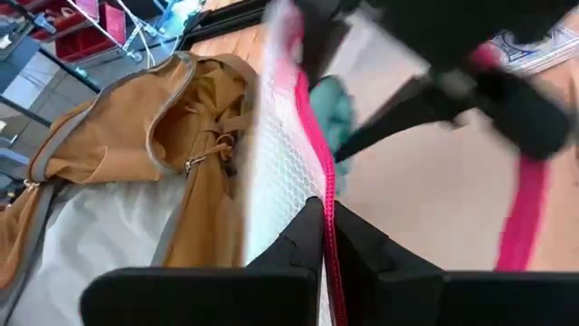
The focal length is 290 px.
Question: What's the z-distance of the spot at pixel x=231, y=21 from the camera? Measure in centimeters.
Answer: 62.3 cm

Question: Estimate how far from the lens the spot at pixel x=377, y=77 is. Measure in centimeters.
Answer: 39.2 cm

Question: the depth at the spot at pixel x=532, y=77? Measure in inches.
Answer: 11.9 in

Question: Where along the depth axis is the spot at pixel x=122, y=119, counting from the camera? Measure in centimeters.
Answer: 43.2 cm

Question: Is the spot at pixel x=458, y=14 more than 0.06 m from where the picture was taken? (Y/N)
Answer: Y

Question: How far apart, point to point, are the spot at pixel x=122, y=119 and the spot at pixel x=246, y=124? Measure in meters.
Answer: 0.196 m

